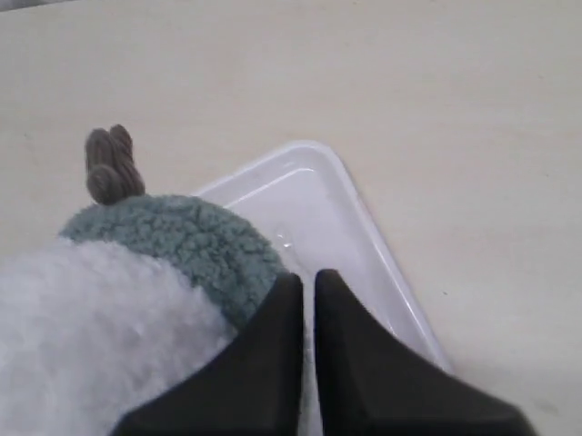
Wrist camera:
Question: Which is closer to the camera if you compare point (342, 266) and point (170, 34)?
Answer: Point (342, 266)

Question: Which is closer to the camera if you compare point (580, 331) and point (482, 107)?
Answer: Point (580, 331)

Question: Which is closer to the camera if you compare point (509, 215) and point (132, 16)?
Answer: Point (509, 215)

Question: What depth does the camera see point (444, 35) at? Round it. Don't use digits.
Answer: Thirty-three centimetres

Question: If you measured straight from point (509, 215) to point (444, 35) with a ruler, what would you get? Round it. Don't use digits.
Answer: Fourteen centimetres

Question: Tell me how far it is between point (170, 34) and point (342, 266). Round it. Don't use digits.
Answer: Twenty-six centimetres

